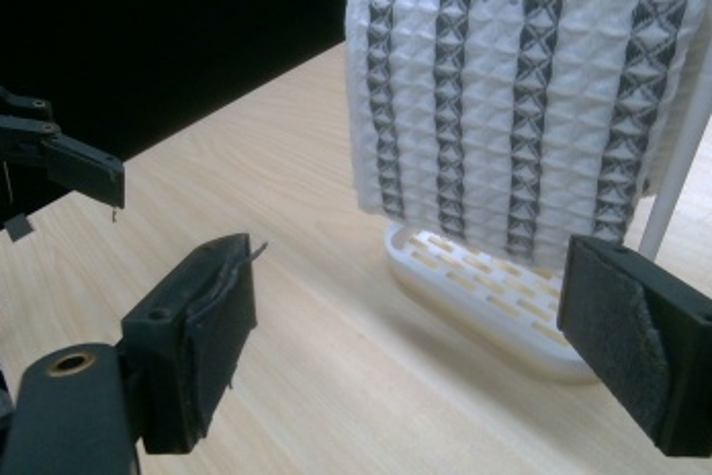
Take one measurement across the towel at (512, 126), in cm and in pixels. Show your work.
True size ≈ 14.1 cm
Edges: (350, 126), (676, 126)
Size in the image = 676 − 350 = 326 px
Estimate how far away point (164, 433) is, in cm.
6.7
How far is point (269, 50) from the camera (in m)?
1.21
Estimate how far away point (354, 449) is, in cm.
23.7
